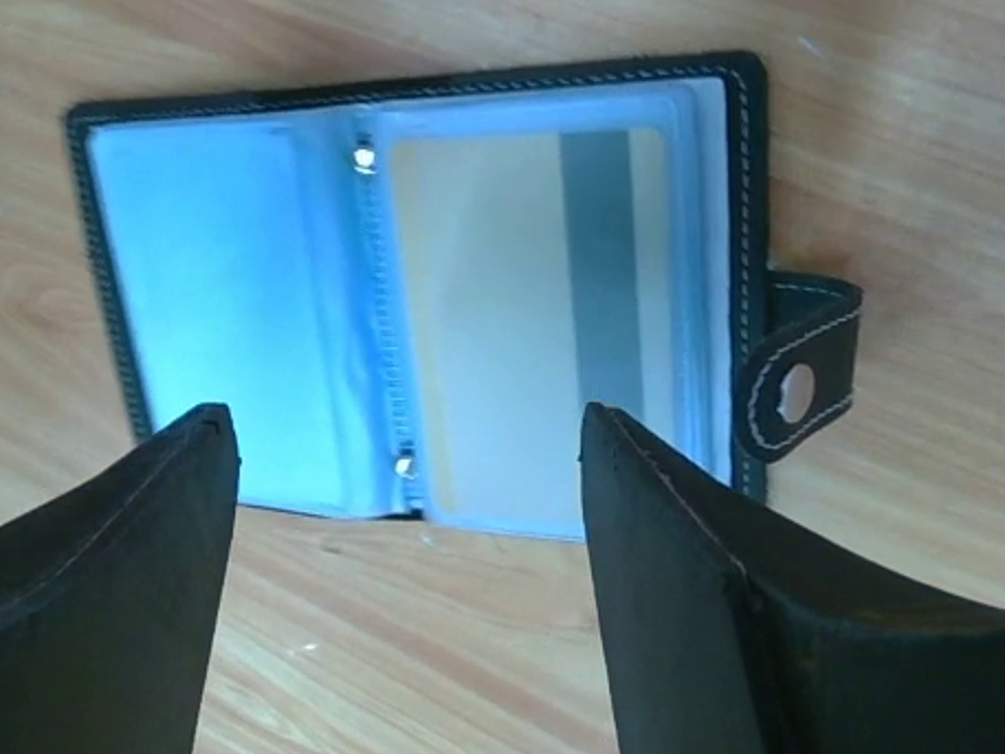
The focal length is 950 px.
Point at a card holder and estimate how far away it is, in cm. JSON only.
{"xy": [418, 260], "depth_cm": 19.6}
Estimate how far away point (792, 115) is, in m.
0.17
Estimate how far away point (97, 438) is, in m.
0.26
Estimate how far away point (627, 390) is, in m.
0.19
